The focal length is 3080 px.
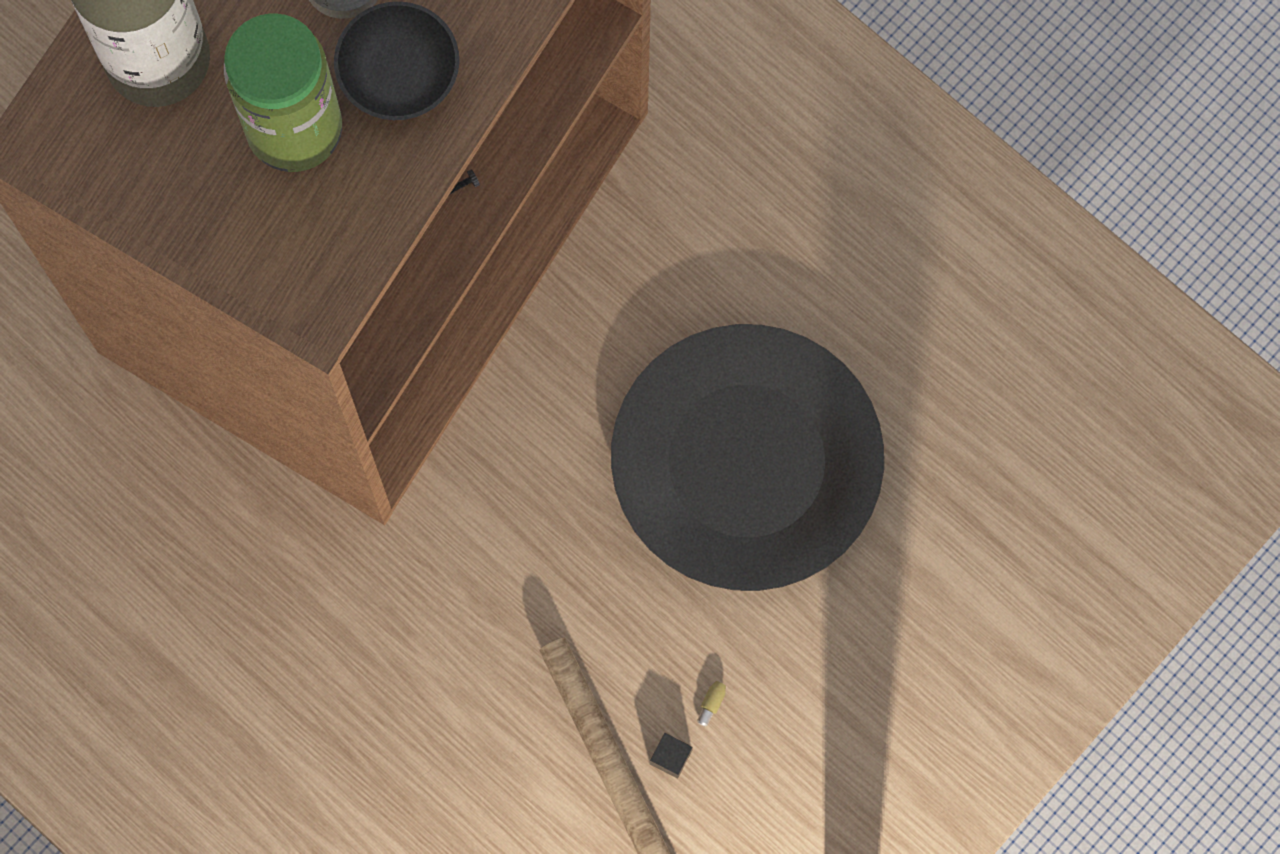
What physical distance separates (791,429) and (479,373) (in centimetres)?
27.7

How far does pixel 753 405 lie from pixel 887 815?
37.4cm

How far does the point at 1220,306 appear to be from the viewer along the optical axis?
3384 millimetres

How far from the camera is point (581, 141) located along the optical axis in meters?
2.739

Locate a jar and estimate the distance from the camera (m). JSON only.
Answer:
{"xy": [283, 92], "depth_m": 2.048}

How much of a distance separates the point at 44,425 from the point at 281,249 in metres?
0.592

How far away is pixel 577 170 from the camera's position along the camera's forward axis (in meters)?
2.733

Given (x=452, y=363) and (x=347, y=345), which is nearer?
(x=347, y=345)

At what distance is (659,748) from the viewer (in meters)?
2.601

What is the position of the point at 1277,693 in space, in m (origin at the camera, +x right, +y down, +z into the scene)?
(0.679, 0.284, 3.286)

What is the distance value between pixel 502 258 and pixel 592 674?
37.6 centimetres

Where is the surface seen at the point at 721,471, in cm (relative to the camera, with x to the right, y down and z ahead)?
(7.1, 3.9, 268.0)

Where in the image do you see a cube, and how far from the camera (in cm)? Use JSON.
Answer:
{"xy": [671, 755], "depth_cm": 260.0}

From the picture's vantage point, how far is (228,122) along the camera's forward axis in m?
2.197

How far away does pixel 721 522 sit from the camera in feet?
8.758

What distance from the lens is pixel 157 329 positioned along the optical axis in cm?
240.0

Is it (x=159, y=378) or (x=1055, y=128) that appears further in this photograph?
(x=1055, y=128)

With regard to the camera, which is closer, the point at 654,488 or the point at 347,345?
the point at 347,345

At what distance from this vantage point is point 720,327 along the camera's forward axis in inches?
105.95
